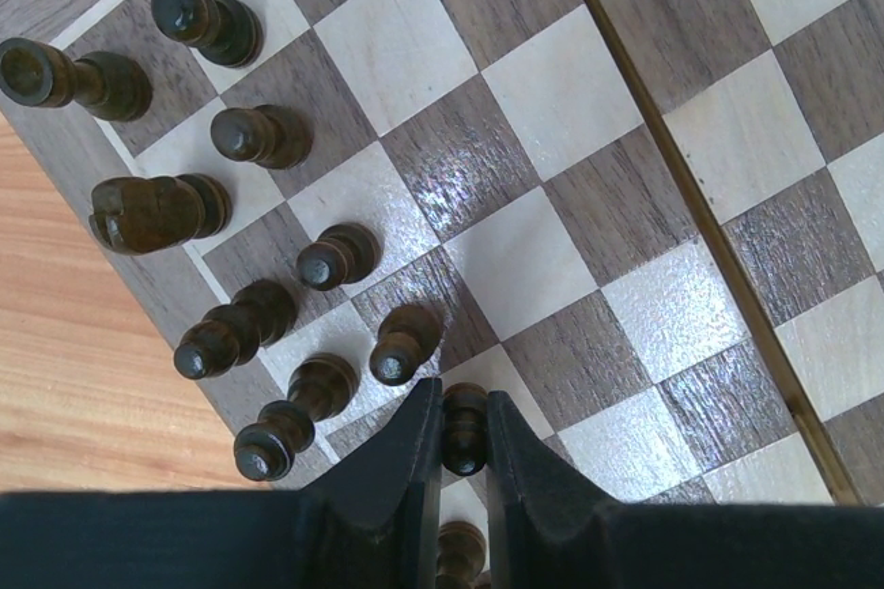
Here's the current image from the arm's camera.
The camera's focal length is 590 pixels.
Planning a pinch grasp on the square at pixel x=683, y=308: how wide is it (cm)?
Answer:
2.7 centimetres.
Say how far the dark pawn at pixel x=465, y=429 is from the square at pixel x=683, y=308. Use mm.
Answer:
65 millimetres.
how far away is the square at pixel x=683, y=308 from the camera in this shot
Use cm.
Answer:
15.2 centimetres.
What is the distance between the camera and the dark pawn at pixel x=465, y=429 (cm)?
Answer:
13.6 centimetres.
